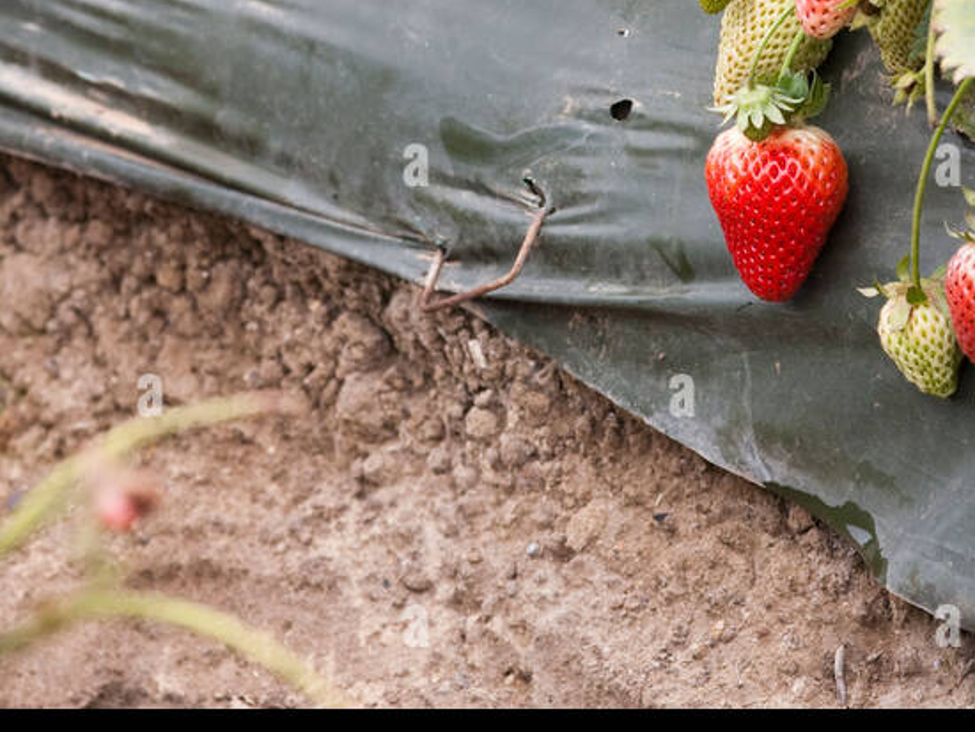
**Question:** The partially red strawberry @ x=775, y=186 — depth? (in centimeters) Number only.
**Answer:** 64.7

**Question:** Say the depth of the point at x=472, y=555. (in centimeters) Number only.
**Answer:** 72.5

**Question:** distance from the point at x=605, y=300 to the partially red strawberry @ x=775, y=186? (in centimeters) Number only.
**Answer:** 7.5

**Question:** How far from the camera would you say the point at x=674, y=245 is? (in centimeters) Number only.
**Answer:** 69.6

**Question:** Distance of the point at x=605, y=300 from the lens? (in centimeters) Number only.
**Answer:** 70.3

**Question:** Find the real distance, not the image one, between the point at x=674, y=245 and the point at x=472, y=555. (in centimeters) Number only.
**Answer:** 10.0

